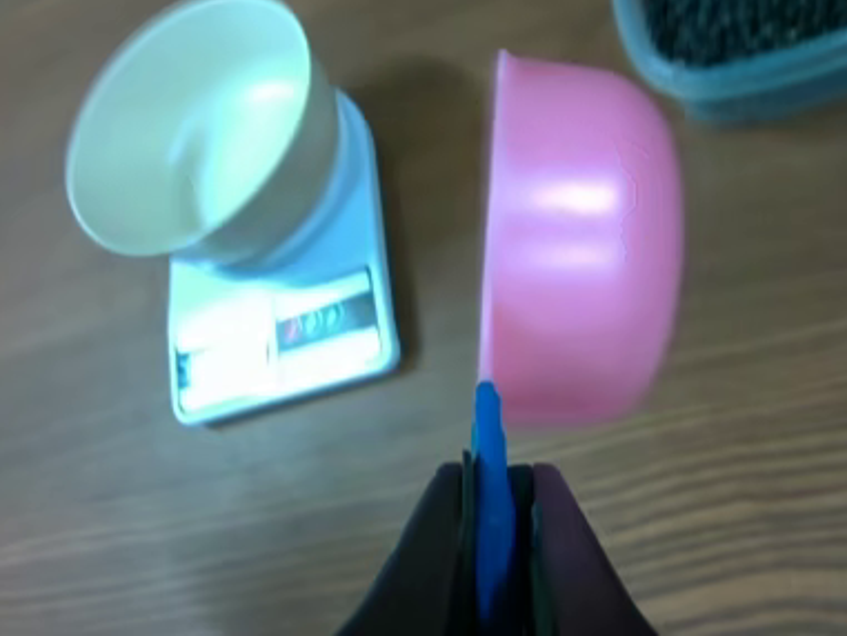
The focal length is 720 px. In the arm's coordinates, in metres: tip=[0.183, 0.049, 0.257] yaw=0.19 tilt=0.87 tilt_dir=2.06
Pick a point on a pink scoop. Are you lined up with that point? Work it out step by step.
Pink scoop: at (559, 203)
Where the gripper would land if lowered straight down: (695, 525)
Error right in the image ≈ 0.009 m (as if seen from straight overhead; perspective puts the point's pixel left of the landing spot)
Error up in the image ≈ 0.043 m
Image right, in the arm's axes = (cos(yaw), sin(yaw)) = (cos(0.19), sin(0.19)) = (0.982, 0.189)
Image up, in the arm's axes = (-sin(yaw), cos(yaw)) = (-0.189, 0.982)
Move = error right × image right + error up × image up = 0.009 × (0.982, 0.189) + 0.043 × (-0.189, 0.982) = (0.001, 0.044) m
Goal = tip + move = (0.183, 0.049) + (0.001, 0.044) = (0.184, 0.093) m
Length of the move = √(0.001² + 0.044²) = 0.044 m
Lined up (within 0.02 m)? 0.044 ≥ 0.02, so no
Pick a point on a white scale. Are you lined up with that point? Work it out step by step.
White scale: at (281, 332)
Where the gripper would land if lowered straight down: (695, 525)
Error right in the image ≈ -0.228 m
Error up in the image ≈ 0.105 m
Image right, in the arm's axes = (cos(yaw), sin(yaw)) = (cos(0.19), sin(0.19)) = (0.982, 0.189)
Image up, in the arm's axes = (-sin(yaw), cos(yaw)) = (-0.189, 0.982)
Move = error right × image right + error up × image up = -0.228 × (0.982, 0.189) + 0.105 × (-0.189, 0.982) = (-0.244, 0.060) m
Goal = tip + move = (0.183, 0.049) + (-0.244, 0.060) = (-0.061, 0.109) m
Length of the move = √((-0.244)² + 0.060²) = 0.251 m
Lined up (within 0.02 m)? 0.251 ≥ 0.02, so no
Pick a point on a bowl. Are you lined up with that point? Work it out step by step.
Bowl: at (765, 87)
Where the gripper would land if lowered straight down: (695, 525)
Error right in the image ≈ 0.054 m
Error up in the image ≈ 0.187 m
Image right, in the arm's axes = (cos(yaw), sin(yaw)) = (cos(0.19), sin(0.19)) = (0.982, 0.189)
Image up, in the arm's axes = (-sin(yaw), cos(yaw)) = (-0.189, 0.982)
Move = error right × image right + error up × image up = 0.054 × (0.982, 0.189) + 0.187 × (-0.189, 0.982) = (0.018, 0.194) m
Goal = tip + move = (0.183, 0.049) + (0.018, 0.194) = (0.201, 0.243) m
Length of the move = √(0.018² + 0.194²) = 0.195 m
Lined up (within 0.02 m)? 0.195 ≥ 0.02, so no
